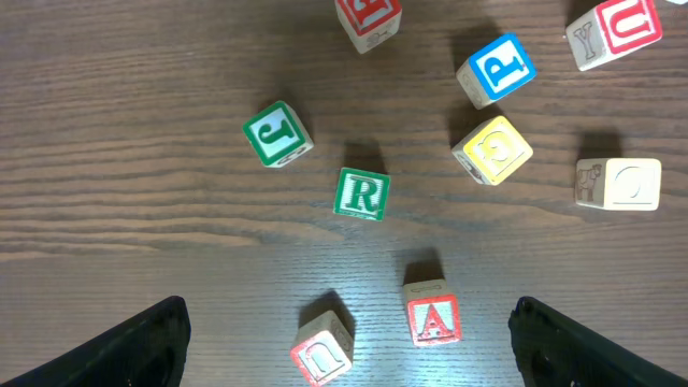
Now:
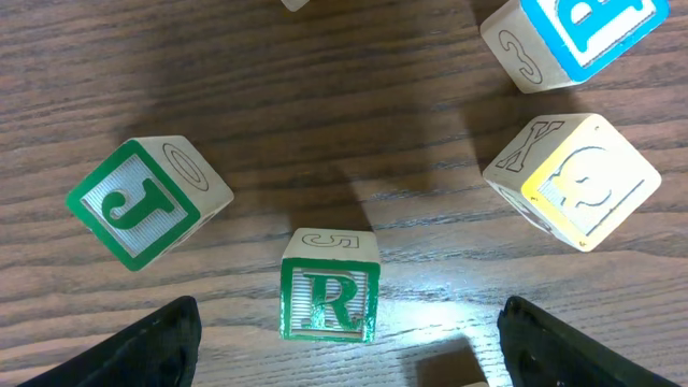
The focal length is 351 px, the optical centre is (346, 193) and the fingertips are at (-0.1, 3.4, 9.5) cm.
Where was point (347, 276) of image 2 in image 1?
[372, 181]
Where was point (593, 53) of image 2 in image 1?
[501, 88]
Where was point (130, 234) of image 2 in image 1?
[269, 146]
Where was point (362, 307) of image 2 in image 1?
[378, 201]
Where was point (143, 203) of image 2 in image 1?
[278, 132]
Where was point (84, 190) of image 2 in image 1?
[252, 122]
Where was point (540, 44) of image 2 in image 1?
[477, 81]
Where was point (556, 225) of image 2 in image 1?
[481, 170]
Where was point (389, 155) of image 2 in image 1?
[401, 133]
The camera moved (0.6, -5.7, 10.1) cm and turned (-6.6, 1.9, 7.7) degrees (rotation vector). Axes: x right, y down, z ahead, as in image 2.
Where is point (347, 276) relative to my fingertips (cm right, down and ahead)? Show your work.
Match in image 1: (372, 181)
Lens distortion: small
With the camera's turn undone = (372, 181) rotated by (6.6, -1.9, -7.7) degrees = (356, 138)
Shift in y = 138 − 276 = -138 px
Pixels from centre = 138 − 193 = -55 px
Depth = (focal length × move down − pixels from centre × move ahead) ÷ shift = (351 × (-5.7) − (-55) × 10.1) ÷ (-138) = (-2000.7 − (-555.5)) ÷ (-138) = -1445.2 ÷ (-138) = 10.5 cm
Right of the camera = (x − centre x) × depth ÷ focal length = (347 − 346) × 10.5 ÷ 351 = 0.0 cm
Down from the camera = (y − centre y) × depth ÷ focal length = (276 − 193) × 10.5 ÷ 351 = 2.5 cm
Offset = (right, down, depth) − fingertips = (0.0, 2.5, 10.5) − (-0.1, 3.4, 9.5) = (0.1, -0.9, 1.0) cm
Between the fingers? maybe
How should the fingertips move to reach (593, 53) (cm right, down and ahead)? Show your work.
Match in image 1: (501, 88)
Lens distortion: small
With the camera's turn undone = (501, 88) rotated by (6.6, -1.9, -7.7) degrees = (475, 24)
Shift in x = 475 − 593 = -118 px
Pixels from centre = 475 − 346 = 129 px
Depth = (focal length × move right − pixels from centre × move ahead) ÷ shift = (351 × 0.6 − 129 × 10.1) ÷ (-118) = (210.6 − 1302.9) ÷ (-118) = -1092.3 ÷ (-118) = 9.3 cm
Right of the camera ≈ 6.6 cm
Down from the camera ≈ -3.8 cm
Offset = (right, down, depth) − fingertips = (6.6, -3.8, 9.3) − (-0.1, 3.4, 9.5) = (6.7, -7.2, -0.2) cm
Between the fingers? no
